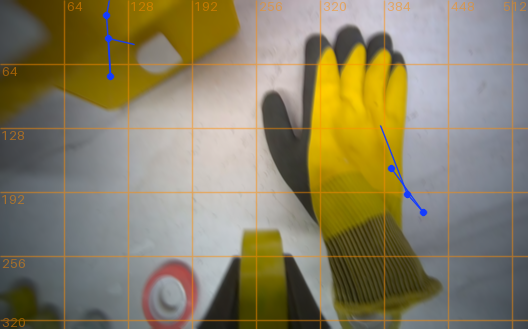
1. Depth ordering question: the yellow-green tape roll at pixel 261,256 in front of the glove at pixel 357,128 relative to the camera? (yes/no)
yes
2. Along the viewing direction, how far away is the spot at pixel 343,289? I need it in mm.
about 128mm
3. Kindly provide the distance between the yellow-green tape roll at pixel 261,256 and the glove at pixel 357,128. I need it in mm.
about 134mm
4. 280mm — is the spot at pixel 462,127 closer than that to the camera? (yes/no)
yes
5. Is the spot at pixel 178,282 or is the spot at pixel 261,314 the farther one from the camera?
the spot at pixel 178,282
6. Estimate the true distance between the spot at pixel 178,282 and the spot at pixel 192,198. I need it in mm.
about 77mm
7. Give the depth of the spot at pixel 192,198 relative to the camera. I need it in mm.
about 202mm
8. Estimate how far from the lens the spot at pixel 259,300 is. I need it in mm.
about 71mm
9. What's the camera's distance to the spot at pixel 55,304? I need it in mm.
about 205mm
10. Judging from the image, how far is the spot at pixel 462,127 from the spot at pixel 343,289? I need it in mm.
about 180mm
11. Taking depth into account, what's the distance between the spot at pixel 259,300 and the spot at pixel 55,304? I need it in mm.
about 282mm
